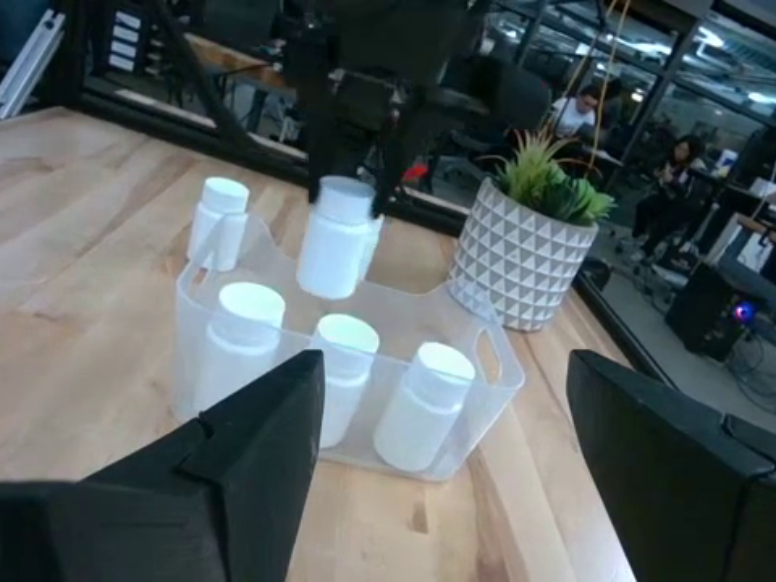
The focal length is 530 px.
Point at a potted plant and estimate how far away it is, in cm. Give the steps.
Position in the image: (539, 209)
Edge pixels: (476, 201), (583, 258)
Size in pixels = √((583 − 476)² + (258 − 201)²) = 121 px
Actual size ≈ 12.3 cm
Distance = focal length × actual size ÷ size in pixels = 530 × 12.3 ÷ 121 = 53.9 cm
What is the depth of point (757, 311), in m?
3.096
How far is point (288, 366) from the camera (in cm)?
9.6
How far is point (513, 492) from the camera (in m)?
0.338
